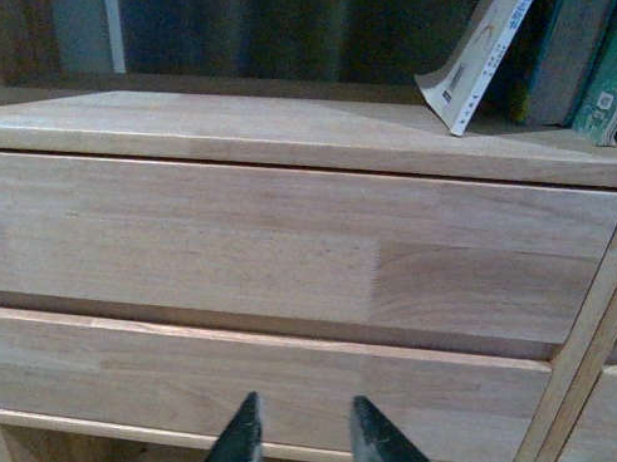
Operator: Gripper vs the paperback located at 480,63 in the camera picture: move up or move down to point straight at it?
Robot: Up in the wrist-cam view.
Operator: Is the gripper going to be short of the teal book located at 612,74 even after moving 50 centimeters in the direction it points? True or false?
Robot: false
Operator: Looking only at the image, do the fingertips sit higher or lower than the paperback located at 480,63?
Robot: The fingertips are lower in the image.
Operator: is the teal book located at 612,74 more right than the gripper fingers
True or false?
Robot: true
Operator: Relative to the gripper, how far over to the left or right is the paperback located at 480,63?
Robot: It's 15.7 centimeters right.
